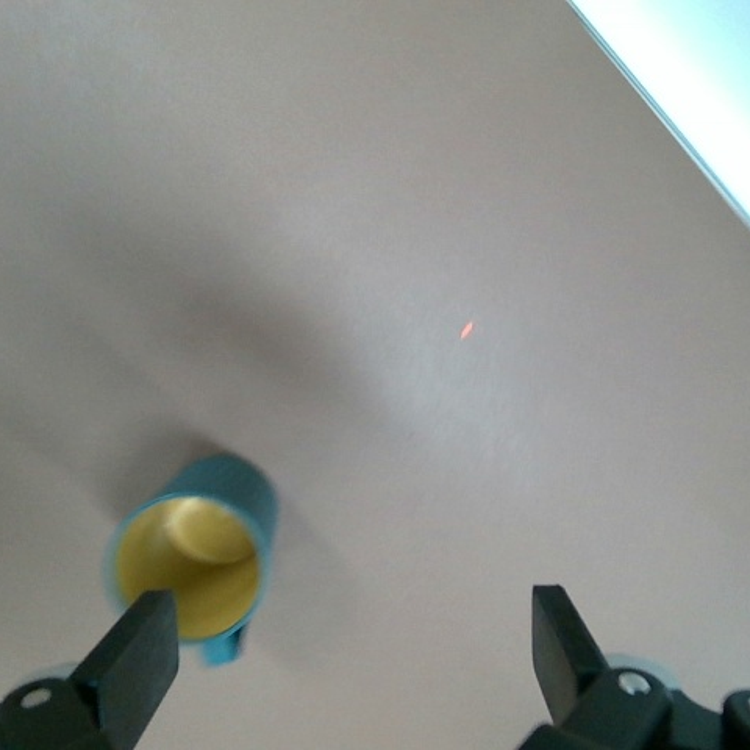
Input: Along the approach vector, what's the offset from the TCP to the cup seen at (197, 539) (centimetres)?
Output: 22.5
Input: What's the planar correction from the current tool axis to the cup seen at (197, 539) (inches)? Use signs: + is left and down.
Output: (4.6, 2.9)
